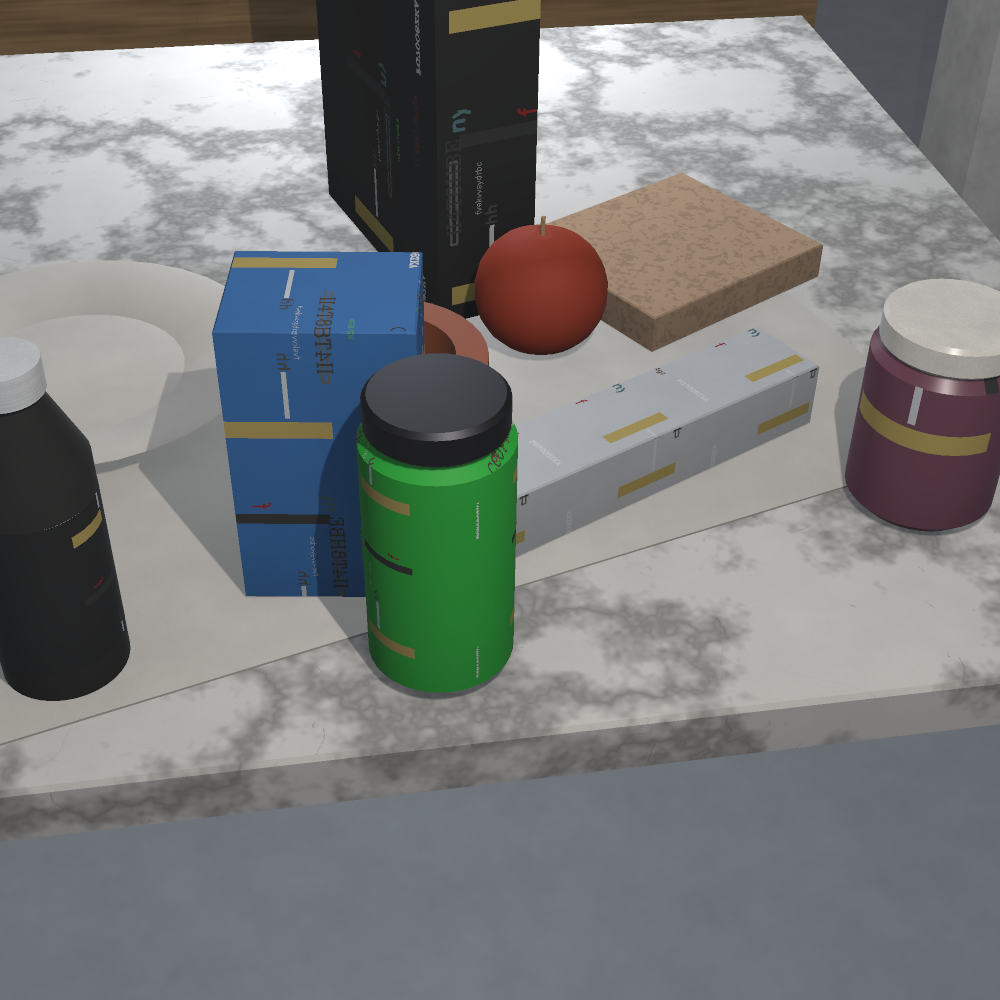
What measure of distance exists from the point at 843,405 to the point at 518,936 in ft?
3.000

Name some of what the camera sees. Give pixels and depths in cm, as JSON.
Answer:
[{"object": "box", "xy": [306, 404], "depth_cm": 57.9}]

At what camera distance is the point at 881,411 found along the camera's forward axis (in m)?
0.654

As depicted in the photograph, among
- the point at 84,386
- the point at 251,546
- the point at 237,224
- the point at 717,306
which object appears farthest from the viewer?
the point at 237,224

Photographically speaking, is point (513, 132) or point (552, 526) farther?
point (513, 132)

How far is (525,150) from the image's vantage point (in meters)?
0.776

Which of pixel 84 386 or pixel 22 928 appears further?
pixel 22 928

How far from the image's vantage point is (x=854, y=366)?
790 mm

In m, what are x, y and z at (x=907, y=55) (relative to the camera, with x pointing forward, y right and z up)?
(3.362, 0.924, 1.008)

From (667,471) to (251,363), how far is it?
0.221 meters

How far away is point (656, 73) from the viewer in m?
1.099

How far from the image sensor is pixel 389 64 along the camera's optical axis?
2.561 feet

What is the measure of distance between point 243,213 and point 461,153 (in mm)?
212

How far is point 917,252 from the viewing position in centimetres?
89.0

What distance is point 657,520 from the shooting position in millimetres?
686

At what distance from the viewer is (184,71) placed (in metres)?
1.092

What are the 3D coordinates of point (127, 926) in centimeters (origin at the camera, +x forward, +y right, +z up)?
(151.8, -38.1, -43.7)

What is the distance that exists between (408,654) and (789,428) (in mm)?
259
